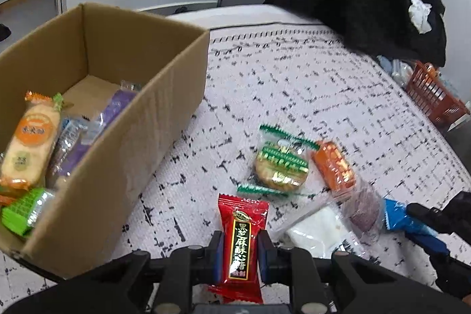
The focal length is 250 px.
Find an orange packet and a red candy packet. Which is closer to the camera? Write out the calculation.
Orange packet: pixel (334, 164), depth ≈ 22.8 cm
Red candy packet: pixel (242, 242), depth ≈ 13.3 cm
Compare the depths: 13.3 < 22.8
Closer to the camera: red candy packet
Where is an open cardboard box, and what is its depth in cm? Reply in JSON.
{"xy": [143, 141], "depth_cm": 13.9}
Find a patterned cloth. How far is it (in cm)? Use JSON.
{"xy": [311, 87], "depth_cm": 31.3}
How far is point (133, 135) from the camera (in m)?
0.125
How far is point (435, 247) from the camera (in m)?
0.176
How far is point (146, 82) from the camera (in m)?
0.218
